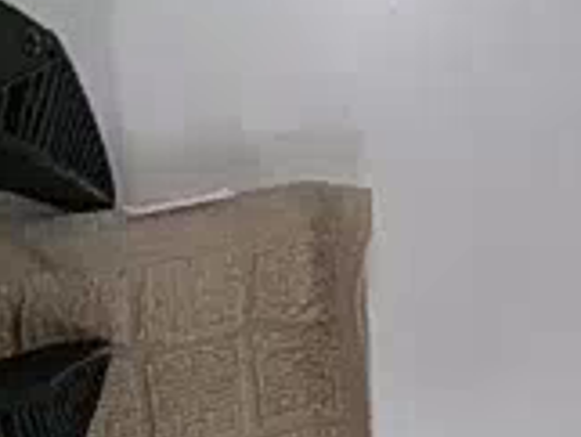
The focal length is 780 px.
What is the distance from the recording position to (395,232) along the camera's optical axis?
246 mm

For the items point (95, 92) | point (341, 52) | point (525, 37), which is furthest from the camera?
point (525, 37)

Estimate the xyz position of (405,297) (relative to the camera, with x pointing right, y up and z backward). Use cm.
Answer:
(3.7, -2.6, -24.8)

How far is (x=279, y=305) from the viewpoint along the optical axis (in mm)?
224

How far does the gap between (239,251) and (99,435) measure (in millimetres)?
60

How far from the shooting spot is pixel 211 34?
0.721ft

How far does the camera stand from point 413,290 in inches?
9.79

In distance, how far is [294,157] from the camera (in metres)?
0.230

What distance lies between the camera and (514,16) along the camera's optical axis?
267 mm

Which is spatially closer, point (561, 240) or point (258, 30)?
point (258, 30)

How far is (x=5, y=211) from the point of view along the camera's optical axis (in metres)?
0.198

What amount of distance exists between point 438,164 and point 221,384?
99mm

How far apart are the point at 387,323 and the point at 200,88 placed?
0.091 meters

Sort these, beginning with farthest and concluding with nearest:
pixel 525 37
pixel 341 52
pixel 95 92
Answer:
1. pixel 525 37
2. pixel 341 52
3. pixel 95 92

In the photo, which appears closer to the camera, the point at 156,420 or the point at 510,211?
the point at 156,420

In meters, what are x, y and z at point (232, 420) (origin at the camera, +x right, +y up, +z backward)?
(-0.016, -0.057, -0.219)

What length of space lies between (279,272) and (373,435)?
6.3 cm

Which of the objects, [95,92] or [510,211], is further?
[510,211]

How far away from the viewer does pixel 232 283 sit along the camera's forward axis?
21.8cm

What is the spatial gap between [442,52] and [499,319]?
0.093 meters

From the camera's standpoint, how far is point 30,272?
195mm

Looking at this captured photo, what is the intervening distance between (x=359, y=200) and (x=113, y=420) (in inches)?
3.58

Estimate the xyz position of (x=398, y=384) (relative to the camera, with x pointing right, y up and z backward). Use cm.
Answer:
(3.5, -5.3, -24.6)
